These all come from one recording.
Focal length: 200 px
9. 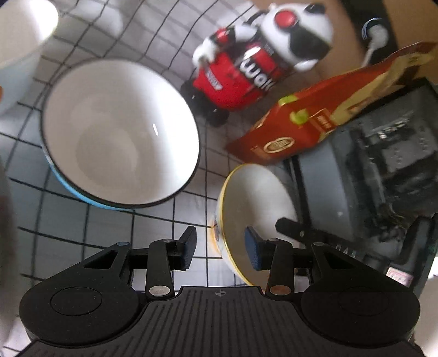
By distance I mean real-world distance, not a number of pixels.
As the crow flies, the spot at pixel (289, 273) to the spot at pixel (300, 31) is 22.5 cm.
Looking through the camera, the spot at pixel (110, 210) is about 17.3 cm away.
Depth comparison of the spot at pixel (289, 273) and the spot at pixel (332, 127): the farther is the spot at pixel (332, 127).
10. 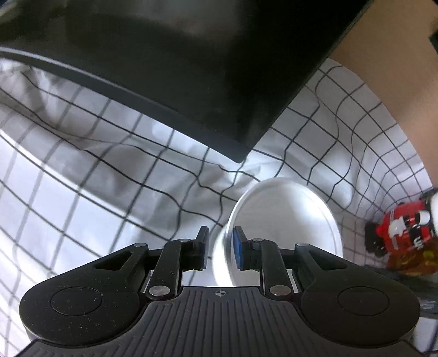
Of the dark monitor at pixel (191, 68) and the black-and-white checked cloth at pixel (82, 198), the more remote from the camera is the black-and-white checked cloth.
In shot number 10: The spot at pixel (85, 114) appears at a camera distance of 20.0 cm.
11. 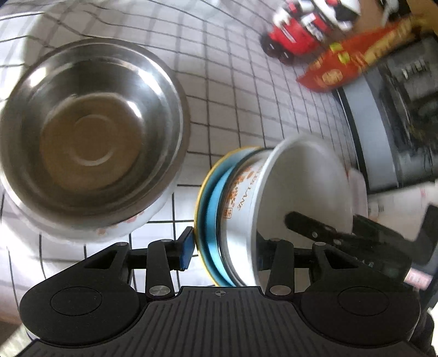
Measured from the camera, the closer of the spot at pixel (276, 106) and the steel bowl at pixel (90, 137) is the steel bowl at pixel (90, 137).
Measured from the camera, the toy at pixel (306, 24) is 27.3 cm away.
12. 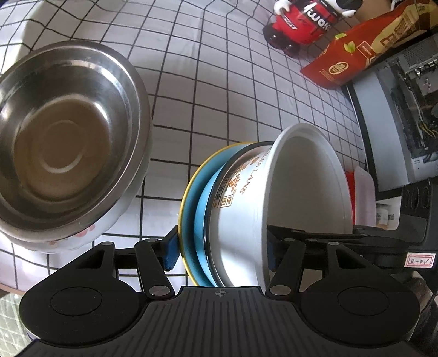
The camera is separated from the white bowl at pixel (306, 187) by 18.1 cm.
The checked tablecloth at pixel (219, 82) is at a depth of 26.6 cm.
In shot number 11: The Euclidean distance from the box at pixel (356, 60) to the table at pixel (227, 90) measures 28.8 cm.
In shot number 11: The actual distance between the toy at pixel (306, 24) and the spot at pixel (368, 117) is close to 30.4 cm.
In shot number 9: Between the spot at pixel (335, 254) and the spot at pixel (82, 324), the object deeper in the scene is the spot at pixel (335, 254).
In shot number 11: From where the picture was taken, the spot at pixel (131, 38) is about 22.3 cm away.
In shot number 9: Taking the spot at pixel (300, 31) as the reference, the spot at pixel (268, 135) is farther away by 11.7 cm.
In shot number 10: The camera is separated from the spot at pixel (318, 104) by 22.5 cm.
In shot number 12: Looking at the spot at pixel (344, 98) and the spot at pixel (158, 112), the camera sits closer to the spot at pixel (158, 112).
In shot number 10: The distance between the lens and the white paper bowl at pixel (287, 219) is 19.6 cm.
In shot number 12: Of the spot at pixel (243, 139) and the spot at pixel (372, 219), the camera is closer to the spot at pixel (243, 139).
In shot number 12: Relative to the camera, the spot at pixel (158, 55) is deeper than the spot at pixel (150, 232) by 3.7 cm.
